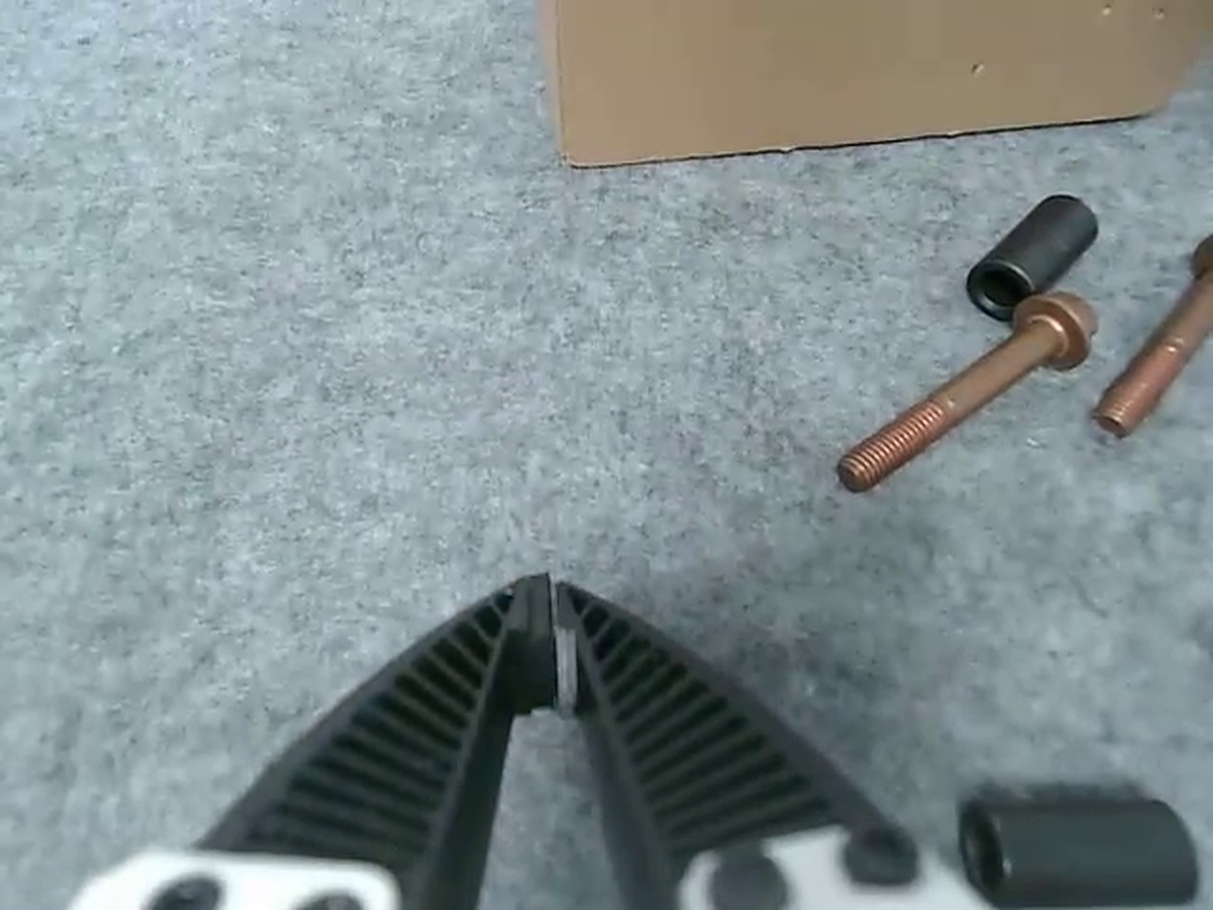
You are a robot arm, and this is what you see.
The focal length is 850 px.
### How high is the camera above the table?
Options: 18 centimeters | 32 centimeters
18 centimeters

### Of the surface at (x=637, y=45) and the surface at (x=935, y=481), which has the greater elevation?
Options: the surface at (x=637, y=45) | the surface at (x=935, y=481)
the surface at (x=637, y=45)

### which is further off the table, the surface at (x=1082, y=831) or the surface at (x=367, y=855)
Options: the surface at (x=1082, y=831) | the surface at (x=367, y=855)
the surface at (x=367, y=855)

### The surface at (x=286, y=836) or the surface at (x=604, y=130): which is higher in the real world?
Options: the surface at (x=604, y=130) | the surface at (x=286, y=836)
the surface at (x=286, y=836)

